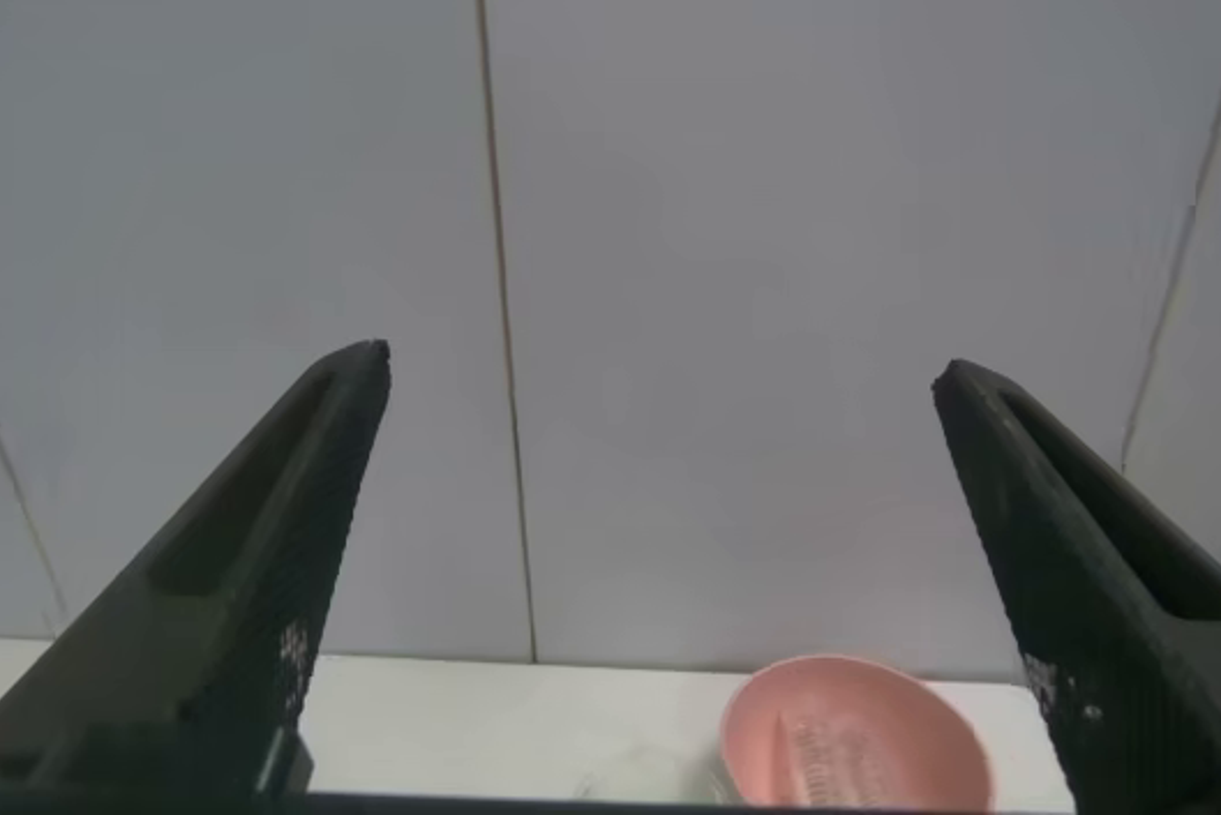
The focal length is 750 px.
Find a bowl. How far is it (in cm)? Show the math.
Location: (848, 735)
Edge pixels: (721, 729), (975, 735)
Size in the image = sqrt((975 - 721)^2 + (735 - 729)^2) = 254 px
True size ≈ 14.9 cm
Depth = focal length * true size / size in the image = 750 * 14.9 / 254 = 44.0 cm
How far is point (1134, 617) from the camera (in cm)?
7.6
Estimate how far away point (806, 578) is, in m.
0.546
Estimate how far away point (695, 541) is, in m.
0.542
